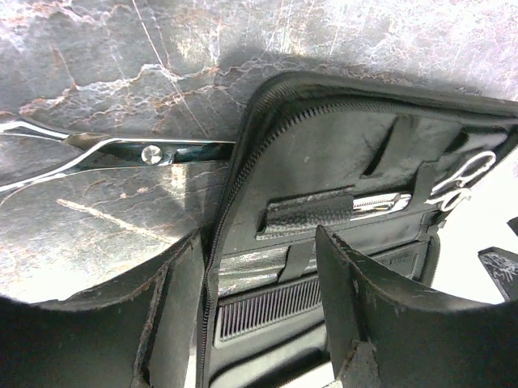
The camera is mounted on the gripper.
Relative to the end effector, the scissors seen at (452, 197) falls on the right.
Along the camera's viewing axis, the scissors seen at (452, 197) is 23.2 centimetres out.
